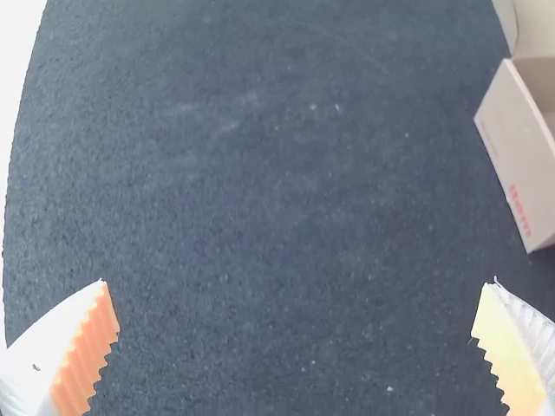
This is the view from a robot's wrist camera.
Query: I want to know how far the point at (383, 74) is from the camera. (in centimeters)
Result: 40.0cm
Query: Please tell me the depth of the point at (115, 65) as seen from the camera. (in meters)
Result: 0.406m
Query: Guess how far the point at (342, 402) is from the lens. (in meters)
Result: 0.301m
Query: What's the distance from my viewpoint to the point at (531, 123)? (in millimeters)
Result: 292mm
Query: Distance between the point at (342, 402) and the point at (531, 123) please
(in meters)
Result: 0.232m
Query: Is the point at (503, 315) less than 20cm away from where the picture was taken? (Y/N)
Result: Y
